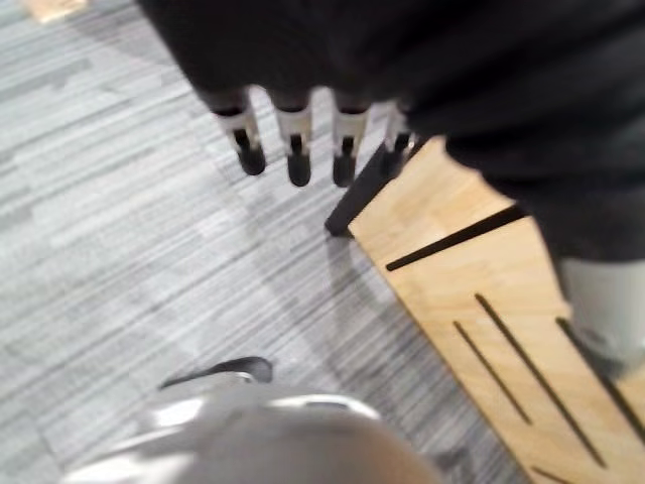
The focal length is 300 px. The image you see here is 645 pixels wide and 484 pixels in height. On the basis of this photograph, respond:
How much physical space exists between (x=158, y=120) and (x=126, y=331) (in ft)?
1.409

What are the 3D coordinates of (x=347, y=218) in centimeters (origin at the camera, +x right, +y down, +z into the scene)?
(3.1, -6.3, 57.5)

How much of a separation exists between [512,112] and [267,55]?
52 millimetres

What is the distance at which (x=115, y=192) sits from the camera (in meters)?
0.577

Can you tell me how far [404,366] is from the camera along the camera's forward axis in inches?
23.50

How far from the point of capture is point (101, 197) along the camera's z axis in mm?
569

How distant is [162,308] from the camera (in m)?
0.528

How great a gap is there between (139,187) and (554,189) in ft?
2.207

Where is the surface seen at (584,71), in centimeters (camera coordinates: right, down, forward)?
(4.5, -3.2, 5.4)

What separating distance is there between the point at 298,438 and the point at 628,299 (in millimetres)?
140

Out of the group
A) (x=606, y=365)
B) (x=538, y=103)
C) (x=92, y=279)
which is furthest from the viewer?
(x=92, y=279)

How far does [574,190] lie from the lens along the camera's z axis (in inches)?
3.03

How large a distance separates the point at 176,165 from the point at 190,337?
1.119ft

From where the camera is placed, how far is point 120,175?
0.589m

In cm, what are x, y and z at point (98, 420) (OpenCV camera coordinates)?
(-35.7, 26.0, 46.7)

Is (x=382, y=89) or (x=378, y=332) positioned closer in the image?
(x=382, y=89)

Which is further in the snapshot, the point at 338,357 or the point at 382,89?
the point at 338,357

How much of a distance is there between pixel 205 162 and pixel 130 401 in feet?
1.477

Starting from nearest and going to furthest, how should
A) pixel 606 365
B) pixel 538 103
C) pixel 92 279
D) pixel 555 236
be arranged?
pixel 538 103 < pixel 555 236 < pixel 606 365 < pixel 92 279

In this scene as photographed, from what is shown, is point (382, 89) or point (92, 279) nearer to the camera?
point (382, 89)

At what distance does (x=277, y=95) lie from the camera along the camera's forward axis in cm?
8.6

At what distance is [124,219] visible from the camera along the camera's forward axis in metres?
0.564

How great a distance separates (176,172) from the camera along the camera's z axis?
0.613 metres
